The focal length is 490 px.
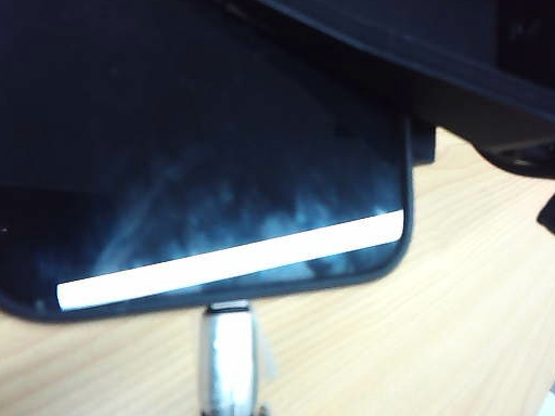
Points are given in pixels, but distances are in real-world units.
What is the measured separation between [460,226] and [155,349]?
27.2 cm

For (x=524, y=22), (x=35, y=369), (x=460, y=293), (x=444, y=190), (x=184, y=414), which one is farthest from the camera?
(x=444, y=190)

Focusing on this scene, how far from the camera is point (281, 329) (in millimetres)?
212

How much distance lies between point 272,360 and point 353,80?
14.1 cm

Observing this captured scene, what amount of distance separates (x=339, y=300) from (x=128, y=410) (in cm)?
11.9

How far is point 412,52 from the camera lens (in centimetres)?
9.0

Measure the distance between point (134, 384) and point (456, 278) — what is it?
0.244 m

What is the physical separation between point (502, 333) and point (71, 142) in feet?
1.160

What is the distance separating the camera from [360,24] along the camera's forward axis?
9.0 centimetres

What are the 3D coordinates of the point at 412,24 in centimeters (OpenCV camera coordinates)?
(2.6, -3.6, 9.8)

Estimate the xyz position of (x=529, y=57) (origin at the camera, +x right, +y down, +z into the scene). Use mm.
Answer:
(53, -31, 104)

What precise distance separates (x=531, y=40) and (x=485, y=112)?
0.091ft

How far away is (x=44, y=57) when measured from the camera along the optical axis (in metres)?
0.080

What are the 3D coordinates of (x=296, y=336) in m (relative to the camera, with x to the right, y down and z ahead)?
(0.008, 0.057, 0.217)

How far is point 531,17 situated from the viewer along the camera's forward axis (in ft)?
0.347

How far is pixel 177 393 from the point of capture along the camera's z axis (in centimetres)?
17.1

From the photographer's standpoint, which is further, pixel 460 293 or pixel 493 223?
pixel 493 223

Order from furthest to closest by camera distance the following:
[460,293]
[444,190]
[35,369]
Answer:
[444,190] > [460,293] > [35,369]

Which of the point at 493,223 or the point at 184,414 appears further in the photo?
the point at 493,223

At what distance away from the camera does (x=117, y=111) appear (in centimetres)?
8.5

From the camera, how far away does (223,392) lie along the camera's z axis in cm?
8.2

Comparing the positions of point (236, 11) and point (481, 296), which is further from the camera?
point (481, 296)

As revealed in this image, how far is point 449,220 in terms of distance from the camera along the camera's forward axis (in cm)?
36.1
